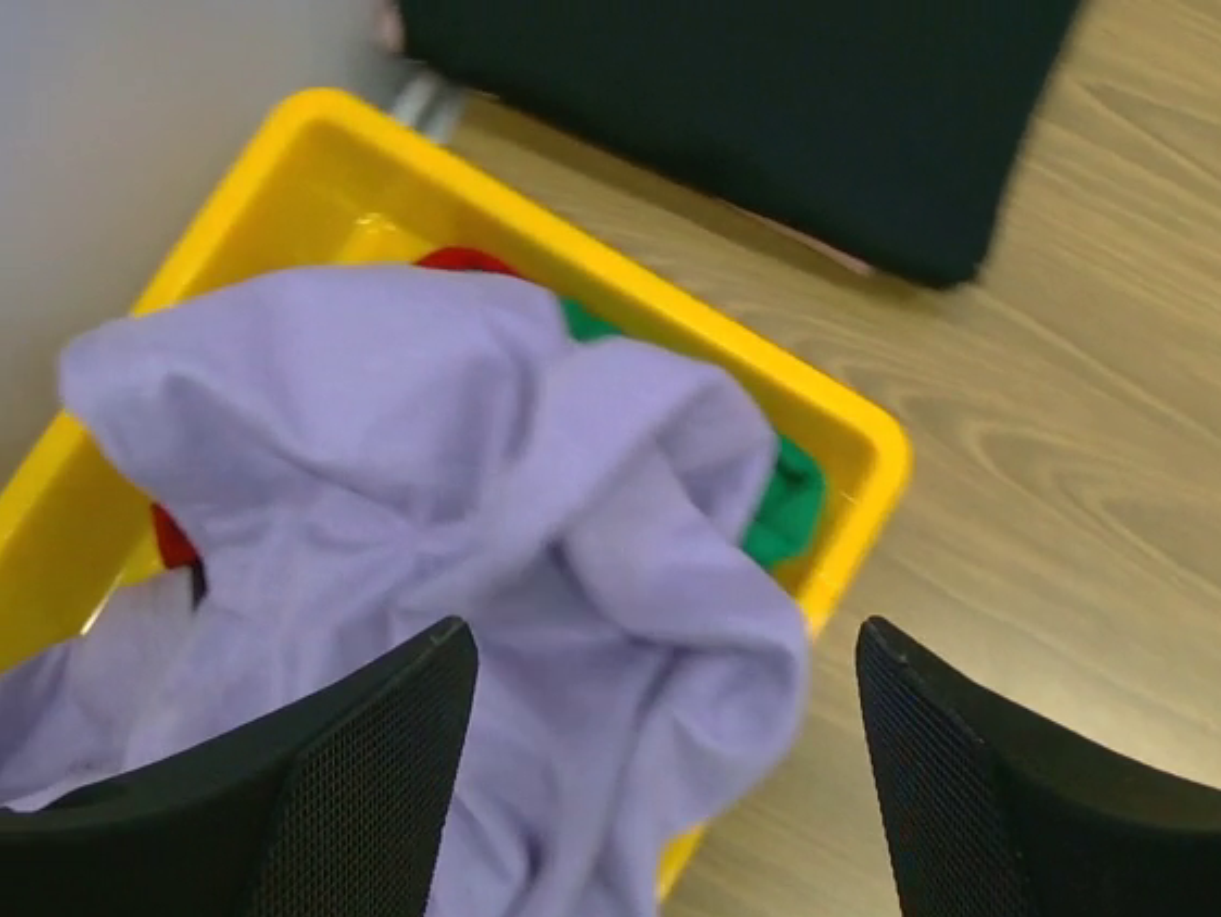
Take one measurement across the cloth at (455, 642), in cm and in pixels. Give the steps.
True size ≈ 19.1 cm
Opposite edges: (76, 416), (727, 805)
Apparent size = √((727 - 76)² + (805 - 416)²) = 758 px
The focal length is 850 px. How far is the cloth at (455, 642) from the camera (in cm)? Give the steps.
Depth = focal length · true size / apparent size = 850 · 19.1 / 758 = 21.4 cm
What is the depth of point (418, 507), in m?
0.235
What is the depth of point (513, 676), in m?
0.210
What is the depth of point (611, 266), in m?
0.286
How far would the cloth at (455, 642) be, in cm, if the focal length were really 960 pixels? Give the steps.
Depth = focal length · true size / apparent size = 960 · 19.1 / 758 = 24.2 cm
